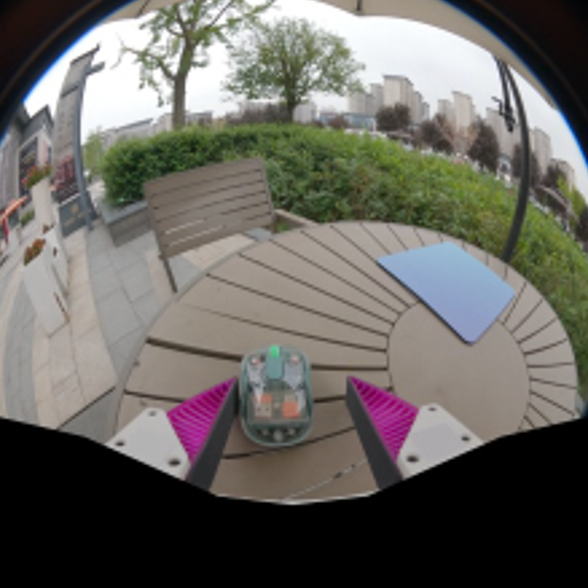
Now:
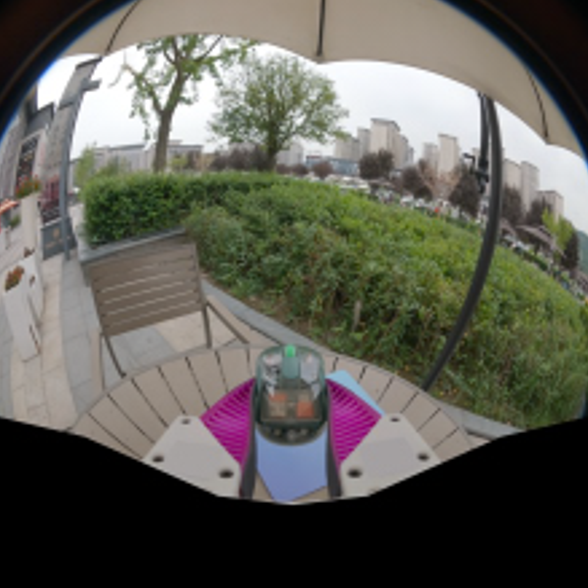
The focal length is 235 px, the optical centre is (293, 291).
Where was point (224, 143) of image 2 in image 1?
[239, 102]
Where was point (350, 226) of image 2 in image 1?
[388, 164]
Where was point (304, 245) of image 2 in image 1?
[348, 178]
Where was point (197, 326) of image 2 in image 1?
hidden
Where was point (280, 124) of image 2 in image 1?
[297, 79]
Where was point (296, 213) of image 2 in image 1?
[333, 152]
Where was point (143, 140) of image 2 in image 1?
[154, 111]
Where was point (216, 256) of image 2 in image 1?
hidden
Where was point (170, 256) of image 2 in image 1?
[236, 170]
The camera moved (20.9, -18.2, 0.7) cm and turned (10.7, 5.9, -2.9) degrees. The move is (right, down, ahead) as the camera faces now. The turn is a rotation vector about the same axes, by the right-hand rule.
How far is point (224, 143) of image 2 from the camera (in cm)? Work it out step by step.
Match in image 1: (239, 102)
Lens distortion: too large to triangulate
Depth ≈ 463.3 cm
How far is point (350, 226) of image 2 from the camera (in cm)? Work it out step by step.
Match in image 1: (388, 164)
Lens distortion: too large to triangulate
Depth ≈ 205.7 cm
